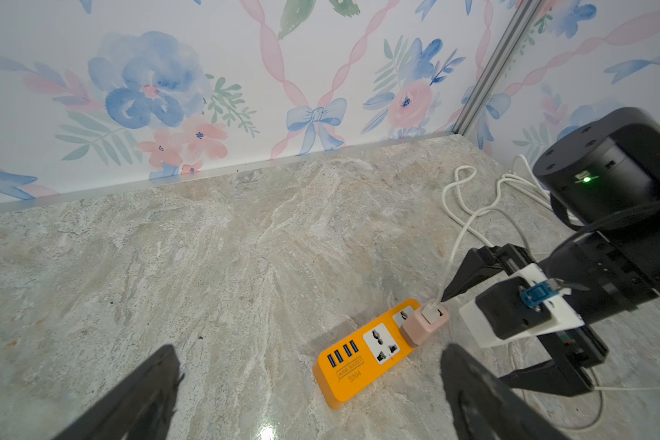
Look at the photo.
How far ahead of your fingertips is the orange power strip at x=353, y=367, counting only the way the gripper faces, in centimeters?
12.8 cm.
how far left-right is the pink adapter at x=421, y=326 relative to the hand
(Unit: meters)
Right: 0.121 m.
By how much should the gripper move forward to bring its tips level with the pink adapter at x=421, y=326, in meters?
0.147 m.
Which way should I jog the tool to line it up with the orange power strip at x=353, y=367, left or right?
Right.
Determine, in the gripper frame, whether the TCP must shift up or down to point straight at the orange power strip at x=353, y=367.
Down.
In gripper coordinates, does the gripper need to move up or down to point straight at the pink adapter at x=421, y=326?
Down.
